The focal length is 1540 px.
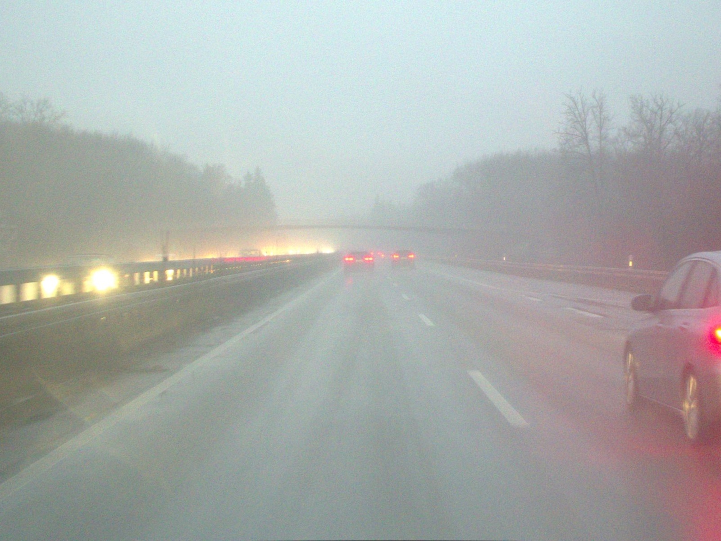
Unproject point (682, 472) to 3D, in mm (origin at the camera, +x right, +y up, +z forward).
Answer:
(2256, -1401, 10786)

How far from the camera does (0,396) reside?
12.9m

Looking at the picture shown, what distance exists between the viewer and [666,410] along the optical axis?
13.5 m

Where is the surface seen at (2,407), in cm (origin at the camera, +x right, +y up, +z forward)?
(-304, -115, 1315)

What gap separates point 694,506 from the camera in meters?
9.60

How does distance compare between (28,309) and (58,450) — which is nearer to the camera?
(58,450)

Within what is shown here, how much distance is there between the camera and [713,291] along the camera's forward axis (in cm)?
1024

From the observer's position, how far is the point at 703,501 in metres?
9.70

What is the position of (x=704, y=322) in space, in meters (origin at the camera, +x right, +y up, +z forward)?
(2.29, -0.34, 10.27)

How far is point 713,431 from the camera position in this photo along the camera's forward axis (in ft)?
33.4

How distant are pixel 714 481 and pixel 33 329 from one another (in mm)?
9515

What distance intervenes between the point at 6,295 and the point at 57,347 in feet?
6.46

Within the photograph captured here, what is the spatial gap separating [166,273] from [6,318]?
44.7 feet

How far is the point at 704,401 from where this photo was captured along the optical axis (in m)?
10.3

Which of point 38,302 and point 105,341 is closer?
point 105,341

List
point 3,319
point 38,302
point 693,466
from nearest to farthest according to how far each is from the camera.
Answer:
point 693,466, point 3,319, point 38,302

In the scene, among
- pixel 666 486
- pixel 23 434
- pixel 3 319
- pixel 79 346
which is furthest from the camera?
pixel 3 319

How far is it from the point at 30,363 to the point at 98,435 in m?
4.30

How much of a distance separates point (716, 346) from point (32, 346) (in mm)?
9105

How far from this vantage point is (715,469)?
10294 millimetres

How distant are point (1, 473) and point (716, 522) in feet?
16.3

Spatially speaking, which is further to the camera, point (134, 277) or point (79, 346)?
point (134, 277)

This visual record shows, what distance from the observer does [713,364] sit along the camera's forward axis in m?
10.2
